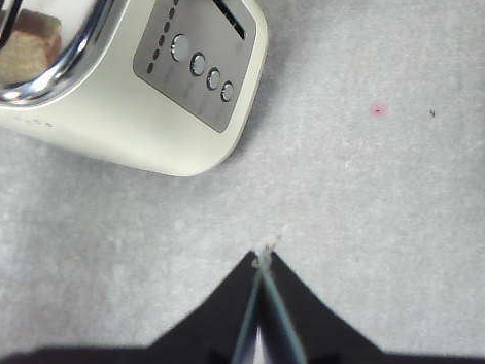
If this photo were flipped top-to-bottom, on which side of centre would the toaster be: right or left? Format: JSON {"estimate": "left"}
If the toaster and the button at (180, 50) traded places, would the button at (180, 50) then be on the left or right of the toaster in the photo? Format: JSON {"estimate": "left"}
